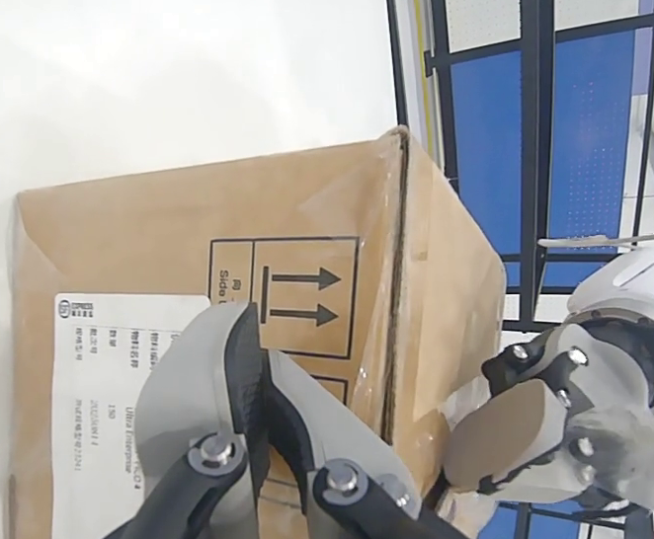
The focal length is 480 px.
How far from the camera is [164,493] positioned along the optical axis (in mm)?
77

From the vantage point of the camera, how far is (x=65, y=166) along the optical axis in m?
0.212

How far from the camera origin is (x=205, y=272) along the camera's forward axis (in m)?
0.143

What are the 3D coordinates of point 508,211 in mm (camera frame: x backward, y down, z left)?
(-3037, -343, -1098)

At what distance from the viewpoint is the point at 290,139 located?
39.2 centimetres

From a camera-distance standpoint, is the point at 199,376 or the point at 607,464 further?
the point at 607,464

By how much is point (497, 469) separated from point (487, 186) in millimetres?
3065

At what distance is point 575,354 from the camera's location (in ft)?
0.745

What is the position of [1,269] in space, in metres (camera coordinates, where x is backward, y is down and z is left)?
(-0.182, -0.001, 0.131)

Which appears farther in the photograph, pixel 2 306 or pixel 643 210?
pixel 643 210

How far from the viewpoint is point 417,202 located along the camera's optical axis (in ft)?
0.430

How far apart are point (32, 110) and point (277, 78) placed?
208 millimetres

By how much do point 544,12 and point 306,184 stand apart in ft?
3.655

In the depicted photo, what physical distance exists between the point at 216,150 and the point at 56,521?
0.226m

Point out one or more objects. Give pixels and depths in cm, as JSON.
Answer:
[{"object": "white shipping label", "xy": [86, 377], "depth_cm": 15.9}]

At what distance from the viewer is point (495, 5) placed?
2746mm

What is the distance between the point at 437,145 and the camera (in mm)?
3170

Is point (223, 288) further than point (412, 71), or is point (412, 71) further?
point (412, 71)
